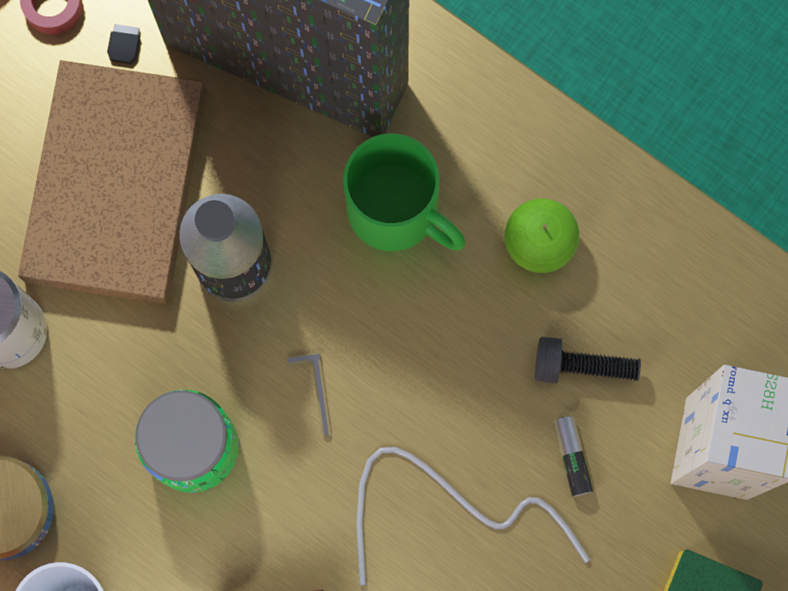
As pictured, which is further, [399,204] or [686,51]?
[686,51]

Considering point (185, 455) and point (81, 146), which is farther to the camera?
point (81, 146)

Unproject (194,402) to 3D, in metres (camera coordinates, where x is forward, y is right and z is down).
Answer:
(1.541, -0.159, 0.085)

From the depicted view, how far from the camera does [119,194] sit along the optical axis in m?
1.636

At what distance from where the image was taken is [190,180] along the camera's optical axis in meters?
1.669

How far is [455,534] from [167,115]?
430 millimetres

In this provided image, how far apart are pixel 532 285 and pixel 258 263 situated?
0.246 meters

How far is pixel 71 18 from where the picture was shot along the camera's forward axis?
1.678 metres

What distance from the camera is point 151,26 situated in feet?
5.564

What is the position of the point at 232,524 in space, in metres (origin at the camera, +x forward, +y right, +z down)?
(1.618, -0.135, 0.191)

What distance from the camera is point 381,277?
165.5 cm

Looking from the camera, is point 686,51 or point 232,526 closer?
point 232,526

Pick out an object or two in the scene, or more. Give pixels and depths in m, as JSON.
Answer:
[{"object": "mug", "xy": [395, 195], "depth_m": 1.664}, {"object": "plug", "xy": [124, 44], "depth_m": 1.684}]

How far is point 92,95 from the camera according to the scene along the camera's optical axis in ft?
5.418

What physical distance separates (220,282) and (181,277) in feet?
0.326

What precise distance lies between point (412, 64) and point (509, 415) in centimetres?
31.8

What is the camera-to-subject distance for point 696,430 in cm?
152.1

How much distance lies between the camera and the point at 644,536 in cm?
161.4
